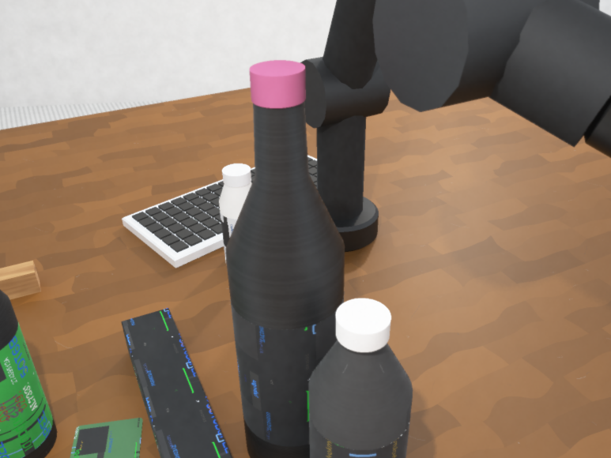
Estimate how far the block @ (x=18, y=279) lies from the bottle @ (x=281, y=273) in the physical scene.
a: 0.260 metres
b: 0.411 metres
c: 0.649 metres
b: 0.411 metres
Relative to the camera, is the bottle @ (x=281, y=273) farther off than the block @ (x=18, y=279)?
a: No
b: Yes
a: No
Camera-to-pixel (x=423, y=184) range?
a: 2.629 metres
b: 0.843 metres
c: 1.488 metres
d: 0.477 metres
b: 0.843 metres
